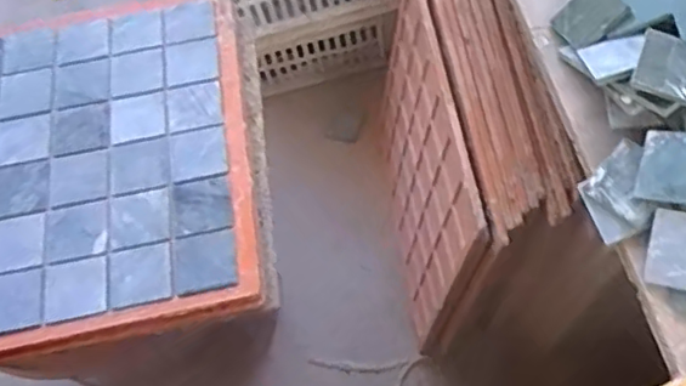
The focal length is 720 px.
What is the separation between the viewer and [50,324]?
617mm

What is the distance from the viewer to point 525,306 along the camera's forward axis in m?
0.888

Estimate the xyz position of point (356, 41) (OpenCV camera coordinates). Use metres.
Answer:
(0.023, -0.244, 1.159)

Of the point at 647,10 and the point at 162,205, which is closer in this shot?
the point at 647,10

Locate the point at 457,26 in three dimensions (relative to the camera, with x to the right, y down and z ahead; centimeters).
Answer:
(12.5, -18.3, 77.5)

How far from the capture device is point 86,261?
642 millimetres

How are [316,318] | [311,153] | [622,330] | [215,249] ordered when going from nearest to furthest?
[215,249] < [622,330] < [316,318] < [311,153]

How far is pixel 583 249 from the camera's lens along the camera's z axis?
0.855 m

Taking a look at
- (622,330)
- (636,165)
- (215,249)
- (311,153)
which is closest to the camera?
(636,165)

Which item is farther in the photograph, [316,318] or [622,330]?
[316,318]

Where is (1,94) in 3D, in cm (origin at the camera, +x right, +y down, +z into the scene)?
(-32.6, -9.7, 73.7)

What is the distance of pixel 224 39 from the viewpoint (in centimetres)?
74.7

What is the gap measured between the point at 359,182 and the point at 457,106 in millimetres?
406

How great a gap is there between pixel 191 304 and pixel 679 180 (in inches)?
15.34

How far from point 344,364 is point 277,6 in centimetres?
51.8

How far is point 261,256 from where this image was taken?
25.77 inches

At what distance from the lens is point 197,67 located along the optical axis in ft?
2.422

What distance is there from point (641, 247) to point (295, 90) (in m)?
0.831

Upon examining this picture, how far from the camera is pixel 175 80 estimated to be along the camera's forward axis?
734 mm

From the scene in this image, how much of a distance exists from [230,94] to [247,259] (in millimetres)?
176

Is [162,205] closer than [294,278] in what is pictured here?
Yes

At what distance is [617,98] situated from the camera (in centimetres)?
50.0

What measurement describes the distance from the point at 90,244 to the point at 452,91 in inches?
14.65
